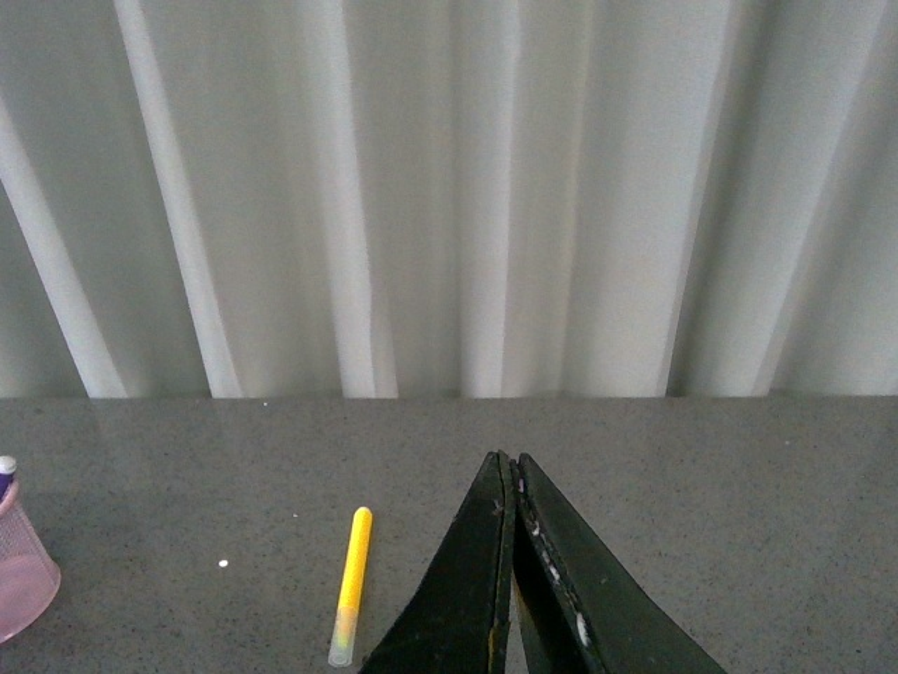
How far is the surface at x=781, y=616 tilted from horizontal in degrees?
0
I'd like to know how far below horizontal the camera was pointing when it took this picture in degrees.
28
